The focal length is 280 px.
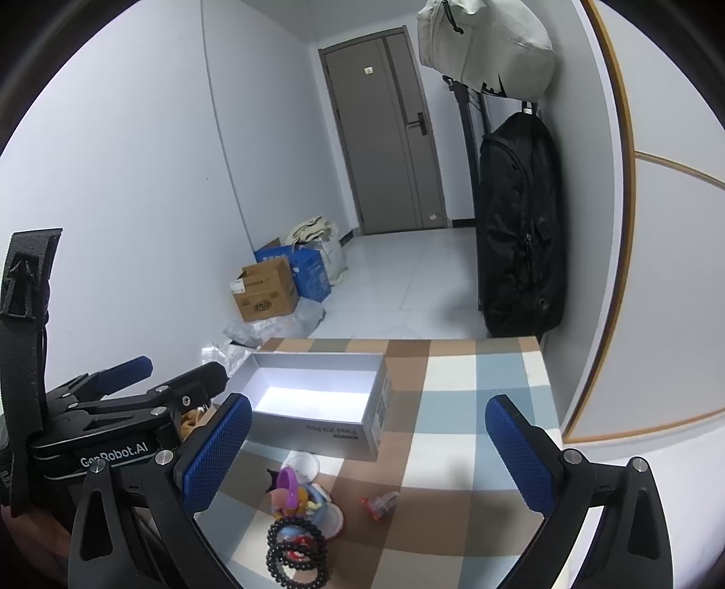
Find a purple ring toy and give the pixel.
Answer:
(288,487)

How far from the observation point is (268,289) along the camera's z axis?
116.2cm

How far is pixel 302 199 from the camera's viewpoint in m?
1.836

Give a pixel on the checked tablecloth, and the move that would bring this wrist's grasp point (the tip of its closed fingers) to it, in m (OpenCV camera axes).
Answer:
[452,407], offset (0.088, 0.063, 0.152)

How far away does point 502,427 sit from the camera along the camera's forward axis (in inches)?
3.43

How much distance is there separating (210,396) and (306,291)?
1.315 m

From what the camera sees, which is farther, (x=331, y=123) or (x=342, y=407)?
(x=331, y=123)

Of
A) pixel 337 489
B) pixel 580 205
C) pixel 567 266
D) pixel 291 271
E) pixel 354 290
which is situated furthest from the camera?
pixel 354 290

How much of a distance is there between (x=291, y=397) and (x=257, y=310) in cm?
95.9

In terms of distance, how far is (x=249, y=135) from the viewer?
49.47 inches

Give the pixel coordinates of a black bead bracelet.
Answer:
(294, 552)

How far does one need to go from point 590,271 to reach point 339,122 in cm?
252.2

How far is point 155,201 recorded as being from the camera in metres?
0.795

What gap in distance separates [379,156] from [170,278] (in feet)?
6.609

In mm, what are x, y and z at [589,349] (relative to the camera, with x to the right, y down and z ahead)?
(336, 53, 330)

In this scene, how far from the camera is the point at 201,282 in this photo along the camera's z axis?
1061 millimetres

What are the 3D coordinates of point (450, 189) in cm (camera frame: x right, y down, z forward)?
(69.3, -108.9, 219.0)

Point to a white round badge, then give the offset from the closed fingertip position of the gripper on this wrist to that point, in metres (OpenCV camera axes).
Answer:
(303, 465), offset (-0.069, 0.116, 0.121)

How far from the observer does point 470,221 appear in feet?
7.508

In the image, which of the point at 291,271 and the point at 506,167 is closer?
the point at 506,167

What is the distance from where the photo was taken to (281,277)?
46.28 inches

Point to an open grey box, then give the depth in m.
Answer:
(313, 431), 0.235 m

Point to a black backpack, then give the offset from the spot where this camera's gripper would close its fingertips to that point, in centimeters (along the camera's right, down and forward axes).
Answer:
[521, 222], offset (24.0, -18.5, 25.4)
